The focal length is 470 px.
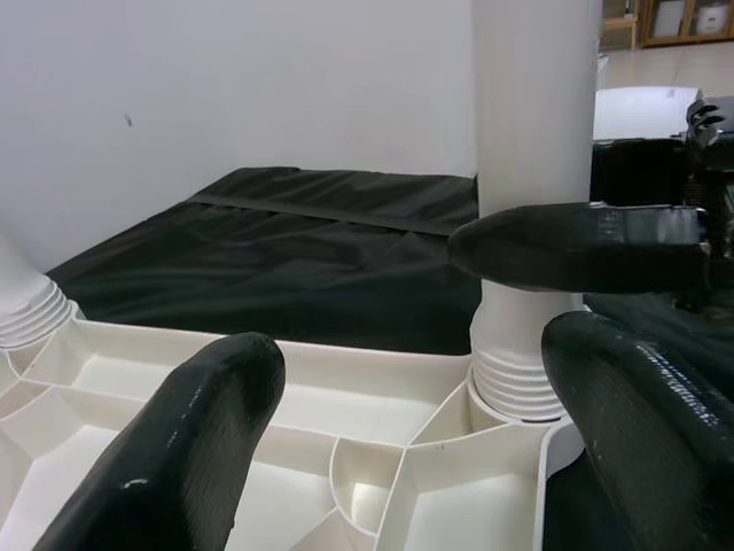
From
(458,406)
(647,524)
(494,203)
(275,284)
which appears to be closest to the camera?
(647,524)

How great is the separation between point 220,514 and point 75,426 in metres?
0.254

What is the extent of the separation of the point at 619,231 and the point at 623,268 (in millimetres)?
11

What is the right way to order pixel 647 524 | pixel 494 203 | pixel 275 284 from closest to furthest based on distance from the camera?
pixel 647 524, pixel 494 203, pixel 275 284

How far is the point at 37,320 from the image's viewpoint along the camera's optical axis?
0.280 meters

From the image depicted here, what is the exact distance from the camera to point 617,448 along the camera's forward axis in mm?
75

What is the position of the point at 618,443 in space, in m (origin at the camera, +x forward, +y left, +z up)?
(0.075, -0.040, -0.028)

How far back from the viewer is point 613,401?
77mm

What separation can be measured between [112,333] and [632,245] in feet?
1.000

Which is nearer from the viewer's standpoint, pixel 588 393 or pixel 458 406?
pixel 588 393

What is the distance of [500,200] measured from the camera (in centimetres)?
16.8

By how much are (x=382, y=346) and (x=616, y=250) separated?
182mm

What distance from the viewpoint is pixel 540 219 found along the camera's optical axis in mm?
145

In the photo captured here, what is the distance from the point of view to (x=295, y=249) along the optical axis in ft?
1.437

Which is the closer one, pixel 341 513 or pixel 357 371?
pixel 341 513

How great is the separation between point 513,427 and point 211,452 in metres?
0.163

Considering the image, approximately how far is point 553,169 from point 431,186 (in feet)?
1.099

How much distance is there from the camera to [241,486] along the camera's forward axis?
0.081 meters

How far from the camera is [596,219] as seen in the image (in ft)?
0.448

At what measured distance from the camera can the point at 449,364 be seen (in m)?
0.239

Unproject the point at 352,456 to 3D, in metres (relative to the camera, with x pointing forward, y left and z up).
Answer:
(0.217, 0.010, -0.086)

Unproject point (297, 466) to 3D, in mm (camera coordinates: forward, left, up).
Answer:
(227, 37, -95)

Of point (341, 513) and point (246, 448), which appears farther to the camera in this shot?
point (341, 513)
